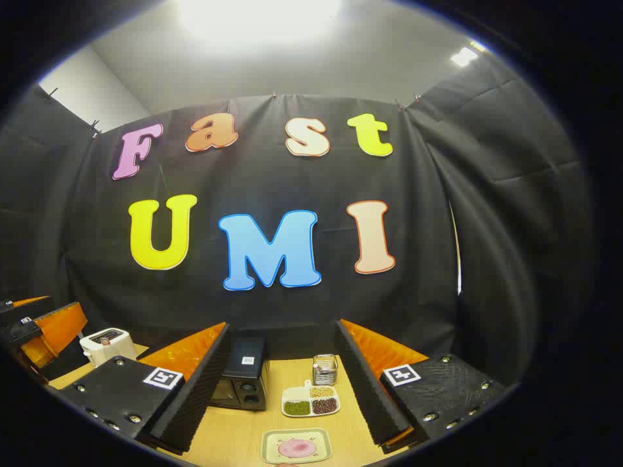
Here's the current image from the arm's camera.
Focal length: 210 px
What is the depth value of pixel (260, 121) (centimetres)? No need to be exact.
roughly 80 cm
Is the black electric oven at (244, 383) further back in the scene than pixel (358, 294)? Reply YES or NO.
NO
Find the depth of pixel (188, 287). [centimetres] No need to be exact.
roughly 67 cm
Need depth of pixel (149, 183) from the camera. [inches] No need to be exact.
roughly 26 in
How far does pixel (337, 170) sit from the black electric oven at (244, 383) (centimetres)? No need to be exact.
roughly 87 cm
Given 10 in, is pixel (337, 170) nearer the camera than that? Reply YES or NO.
NO
